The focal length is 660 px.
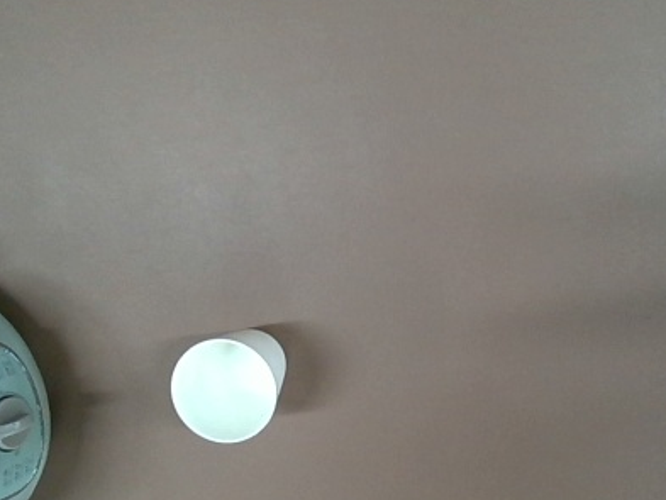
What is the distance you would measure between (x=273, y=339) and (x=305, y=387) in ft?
0.16

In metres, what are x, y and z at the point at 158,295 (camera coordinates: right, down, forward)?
(-0.144, 0.039, 0.551)

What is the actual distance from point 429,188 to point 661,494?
1.042 feet

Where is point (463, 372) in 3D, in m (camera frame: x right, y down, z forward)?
(0.106, 0.100, 0.524)

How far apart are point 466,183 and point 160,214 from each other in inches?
9.69

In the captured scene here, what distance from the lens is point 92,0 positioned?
532 millimetres

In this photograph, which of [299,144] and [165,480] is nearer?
[299,144]

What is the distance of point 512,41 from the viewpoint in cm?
49.7

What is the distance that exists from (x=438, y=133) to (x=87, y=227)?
0.963ft

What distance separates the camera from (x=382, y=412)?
1.760 ft

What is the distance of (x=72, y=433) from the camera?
573mm

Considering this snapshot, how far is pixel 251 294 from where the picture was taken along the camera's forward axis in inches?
21.28

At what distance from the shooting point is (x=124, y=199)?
54.6cm

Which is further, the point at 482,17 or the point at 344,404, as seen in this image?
the point at 344,404

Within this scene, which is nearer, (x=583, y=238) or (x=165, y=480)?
(x=583, y=238)

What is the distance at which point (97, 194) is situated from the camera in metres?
0.55

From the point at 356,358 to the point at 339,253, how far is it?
3.44 inches

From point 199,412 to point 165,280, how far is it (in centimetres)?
13.0

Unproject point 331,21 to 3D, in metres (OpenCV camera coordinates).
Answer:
(0.000, -0.171, 0.511)

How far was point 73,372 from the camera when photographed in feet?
1.86

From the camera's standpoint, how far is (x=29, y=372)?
0.52 metres
